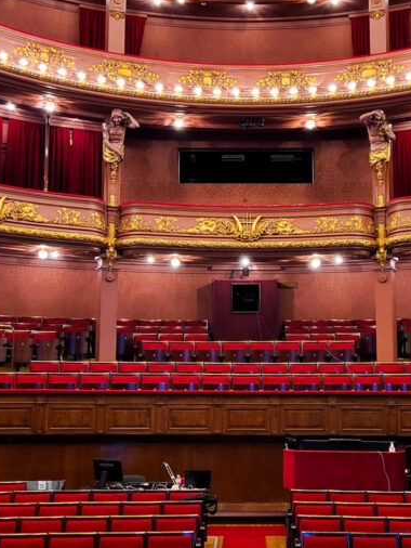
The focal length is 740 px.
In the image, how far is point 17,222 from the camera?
12777 millimetres

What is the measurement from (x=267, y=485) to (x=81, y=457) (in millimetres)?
2100

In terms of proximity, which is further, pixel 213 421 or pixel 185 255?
pixel 185 255

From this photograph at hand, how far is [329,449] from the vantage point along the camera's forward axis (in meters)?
7.18

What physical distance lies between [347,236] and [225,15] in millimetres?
5879

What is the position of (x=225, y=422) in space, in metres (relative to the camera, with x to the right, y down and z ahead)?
(0.23, 1.65, 8.36)

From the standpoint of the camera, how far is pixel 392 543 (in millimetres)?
4535

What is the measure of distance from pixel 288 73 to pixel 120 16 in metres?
3.58

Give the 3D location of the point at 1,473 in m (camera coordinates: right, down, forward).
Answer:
(-2.22, 2.17, 8.36)

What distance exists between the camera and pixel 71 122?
47.9ft

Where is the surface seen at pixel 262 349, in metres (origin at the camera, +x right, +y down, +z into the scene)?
(0.96, 1.25, 12.45)

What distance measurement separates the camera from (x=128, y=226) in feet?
45.1

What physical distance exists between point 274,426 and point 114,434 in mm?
1790

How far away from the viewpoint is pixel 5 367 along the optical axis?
1144cm

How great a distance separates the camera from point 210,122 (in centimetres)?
1463

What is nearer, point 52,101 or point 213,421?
point 213,421

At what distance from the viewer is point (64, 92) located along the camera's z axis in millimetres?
13344

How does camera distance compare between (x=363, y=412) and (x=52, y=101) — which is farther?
(x=52, y=101)

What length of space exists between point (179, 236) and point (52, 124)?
11.3ft

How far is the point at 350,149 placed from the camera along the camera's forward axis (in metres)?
15.3

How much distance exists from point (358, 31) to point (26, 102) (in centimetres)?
683
